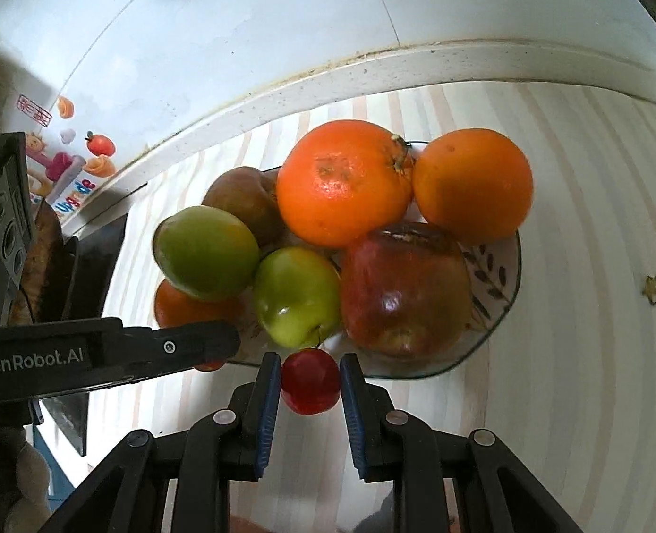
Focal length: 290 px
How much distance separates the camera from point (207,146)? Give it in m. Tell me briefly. In camera coordinates, point (207,146) has a depth of 0.357 metres.
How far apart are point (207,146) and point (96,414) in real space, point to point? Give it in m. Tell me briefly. Measured point to point, point (207,146) and point (96,414) are 0.409 metres apart.
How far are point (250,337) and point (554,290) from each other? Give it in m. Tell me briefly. Between point (250,337) and point (554,290), the distance is 0.211 metres.
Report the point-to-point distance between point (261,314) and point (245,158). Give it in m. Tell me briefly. The distance of point (261,314) from point (245,158) is about 0.226 metres.
